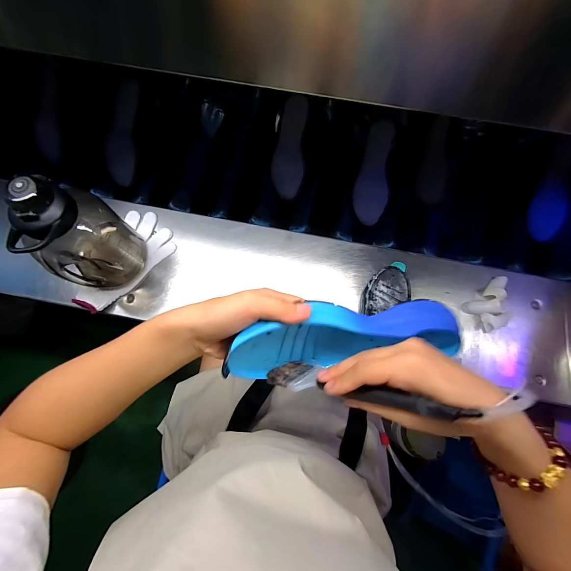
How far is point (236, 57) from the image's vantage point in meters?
0.615

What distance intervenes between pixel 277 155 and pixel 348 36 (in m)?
0.260

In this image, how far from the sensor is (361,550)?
0.211 meters

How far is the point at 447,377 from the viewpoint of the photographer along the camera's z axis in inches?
7.95

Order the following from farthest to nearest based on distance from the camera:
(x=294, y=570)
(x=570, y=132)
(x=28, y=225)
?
(x=570, y=132) → (x=28, y=225) → (x=294, y=570)

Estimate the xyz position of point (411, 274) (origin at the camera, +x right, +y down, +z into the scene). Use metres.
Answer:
(0.256, -0.022, 0.570)

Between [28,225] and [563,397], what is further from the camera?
[563,397]

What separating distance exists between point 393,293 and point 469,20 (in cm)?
47.2

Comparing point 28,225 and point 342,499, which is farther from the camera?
point 28,225

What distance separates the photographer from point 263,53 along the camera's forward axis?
2.005 ft

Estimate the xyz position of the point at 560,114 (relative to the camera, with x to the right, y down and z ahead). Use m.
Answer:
(0.582, -0.363, 0.593)

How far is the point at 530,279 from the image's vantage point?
1.820ft

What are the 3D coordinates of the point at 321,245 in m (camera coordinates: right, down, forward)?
(0.074, -0.083, 0.572)

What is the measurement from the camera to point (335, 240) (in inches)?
22.88

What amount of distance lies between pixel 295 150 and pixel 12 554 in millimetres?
691

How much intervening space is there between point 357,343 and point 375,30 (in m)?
0.614

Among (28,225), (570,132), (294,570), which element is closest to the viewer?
(294,570)

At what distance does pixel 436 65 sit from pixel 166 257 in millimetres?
637

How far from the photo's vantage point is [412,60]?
21.29 inches

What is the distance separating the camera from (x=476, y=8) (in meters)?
0.452

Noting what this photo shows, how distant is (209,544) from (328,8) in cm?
79.5

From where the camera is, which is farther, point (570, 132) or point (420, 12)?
point (570, 132)

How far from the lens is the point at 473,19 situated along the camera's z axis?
1.518 ft
